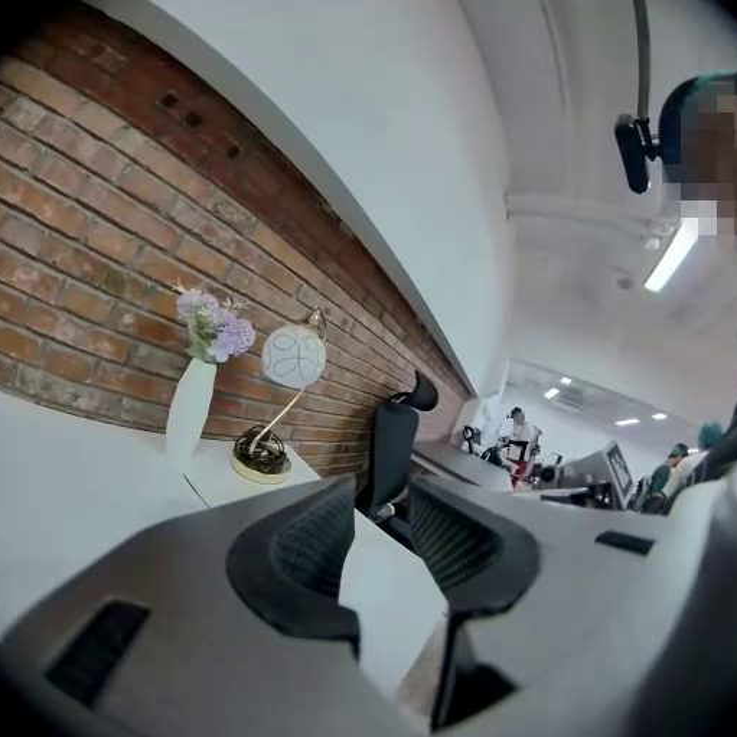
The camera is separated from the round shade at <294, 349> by 0.386 m.
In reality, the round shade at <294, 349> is 0.121 m wide.
